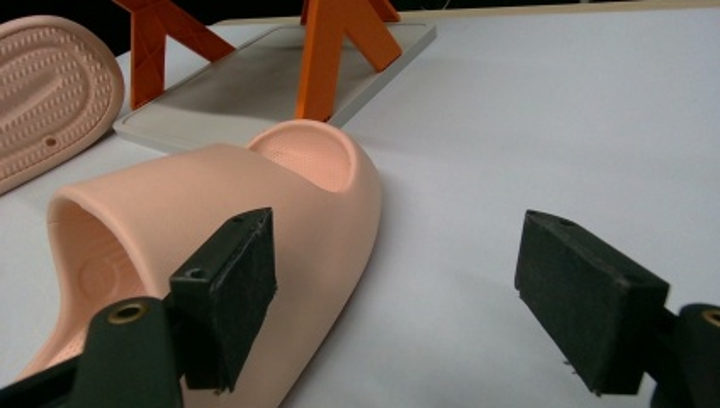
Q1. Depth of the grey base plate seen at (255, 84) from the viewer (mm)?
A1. It's about 361 mm away.

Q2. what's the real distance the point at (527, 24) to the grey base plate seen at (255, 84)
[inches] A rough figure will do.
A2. roughly 11 in

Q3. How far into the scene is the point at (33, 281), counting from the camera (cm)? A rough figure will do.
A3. I'd estimate 23 cm.

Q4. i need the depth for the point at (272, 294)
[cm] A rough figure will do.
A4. Close to 10 cm.

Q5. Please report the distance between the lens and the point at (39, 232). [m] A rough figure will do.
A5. Maybe 0.27 m.

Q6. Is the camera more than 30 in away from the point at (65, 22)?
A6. Nope

